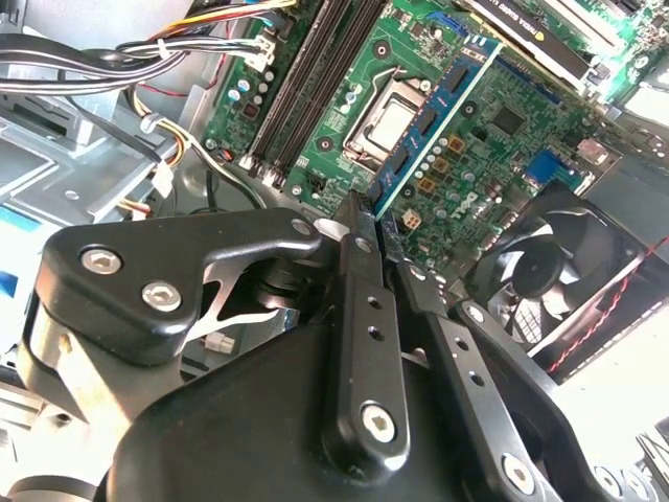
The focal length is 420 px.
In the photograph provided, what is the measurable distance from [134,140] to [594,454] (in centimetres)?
25.6

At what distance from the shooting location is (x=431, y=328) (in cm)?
9.8

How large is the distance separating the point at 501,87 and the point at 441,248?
133mm

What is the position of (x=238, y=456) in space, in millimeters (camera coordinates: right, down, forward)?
(-14, 30, 59)

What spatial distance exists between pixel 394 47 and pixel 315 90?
5.9 centimetres

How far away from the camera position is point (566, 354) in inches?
8.41

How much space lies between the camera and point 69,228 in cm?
7.7

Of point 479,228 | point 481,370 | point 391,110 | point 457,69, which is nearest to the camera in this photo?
point 481,370

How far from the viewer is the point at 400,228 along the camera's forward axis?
340mm

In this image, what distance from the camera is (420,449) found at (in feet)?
0.237

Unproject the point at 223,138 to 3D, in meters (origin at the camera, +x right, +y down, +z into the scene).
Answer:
(-0.081, -0.081, 0.305)

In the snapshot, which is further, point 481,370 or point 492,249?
point 492,249

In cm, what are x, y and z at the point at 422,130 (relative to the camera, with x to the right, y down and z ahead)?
(3.4, -4.4, 15.6)

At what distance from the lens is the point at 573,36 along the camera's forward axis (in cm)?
26.6

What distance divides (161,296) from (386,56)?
25.1 cm

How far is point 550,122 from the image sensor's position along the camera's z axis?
0.298 metres

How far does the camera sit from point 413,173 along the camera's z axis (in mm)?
316

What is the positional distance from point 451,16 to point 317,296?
0.219 meters

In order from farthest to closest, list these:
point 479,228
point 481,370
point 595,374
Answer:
point 479,228, point 595,374, point 481,370

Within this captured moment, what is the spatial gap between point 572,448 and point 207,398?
74 mm

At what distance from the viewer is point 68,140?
30.9 centimetres

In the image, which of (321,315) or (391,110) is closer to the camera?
(321,315)

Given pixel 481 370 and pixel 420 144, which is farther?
pixel 420 144
